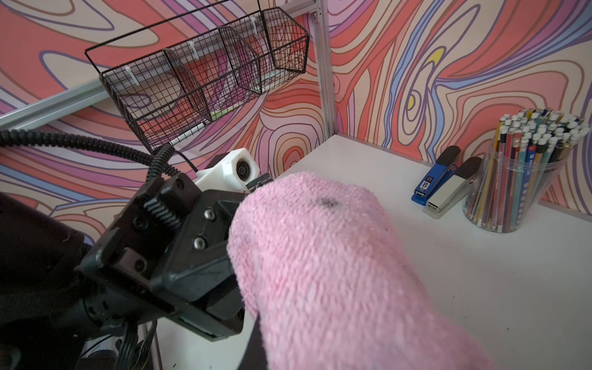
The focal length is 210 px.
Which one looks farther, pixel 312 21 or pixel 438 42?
pixel 312 21

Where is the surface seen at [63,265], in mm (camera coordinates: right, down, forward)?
(-143, 48, 133)

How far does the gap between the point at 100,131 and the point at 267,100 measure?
1.309 ft

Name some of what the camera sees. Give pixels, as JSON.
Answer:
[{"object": "pink cloth", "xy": [320, 256]}]

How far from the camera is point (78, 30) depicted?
1.158ft

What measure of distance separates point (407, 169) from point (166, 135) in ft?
1.936

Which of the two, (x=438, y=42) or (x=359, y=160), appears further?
(x=359, y=160)

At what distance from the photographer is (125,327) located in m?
0.127

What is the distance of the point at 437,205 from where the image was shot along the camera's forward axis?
419 millimetres

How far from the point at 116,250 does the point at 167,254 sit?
2.4 centimetres

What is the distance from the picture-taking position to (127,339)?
0.124 meters

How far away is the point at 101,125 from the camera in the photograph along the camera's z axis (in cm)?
41.9

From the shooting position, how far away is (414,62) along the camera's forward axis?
48.0 centimetres

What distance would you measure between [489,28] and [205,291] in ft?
1.872

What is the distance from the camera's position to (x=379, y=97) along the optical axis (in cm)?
59.0

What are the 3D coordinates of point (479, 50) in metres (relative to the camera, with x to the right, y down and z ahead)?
(0.364, -0.235, 0.388)

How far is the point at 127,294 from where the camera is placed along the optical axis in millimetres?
111

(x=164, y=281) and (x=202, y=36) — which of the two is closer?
(x=164, y=281)
